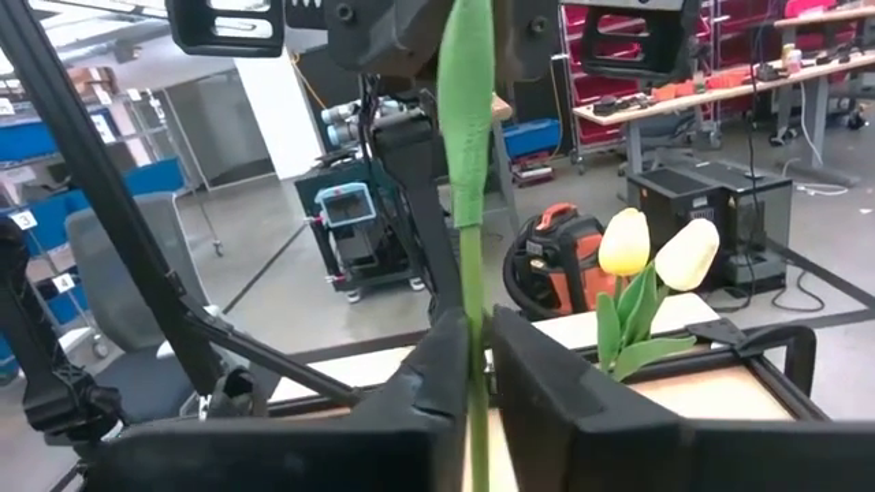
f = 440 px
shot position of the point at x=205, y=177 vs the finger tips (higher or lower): Higher
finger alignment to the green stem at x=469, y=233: Left 0.004m; up 0.024m
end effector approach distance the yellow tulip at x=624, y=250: 0.192m
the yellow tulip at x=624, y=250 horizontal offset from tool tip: Right 0.118m
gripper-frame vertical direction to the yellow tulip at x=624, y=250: Down
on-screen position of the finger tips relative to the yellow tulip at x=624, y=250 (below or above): Below
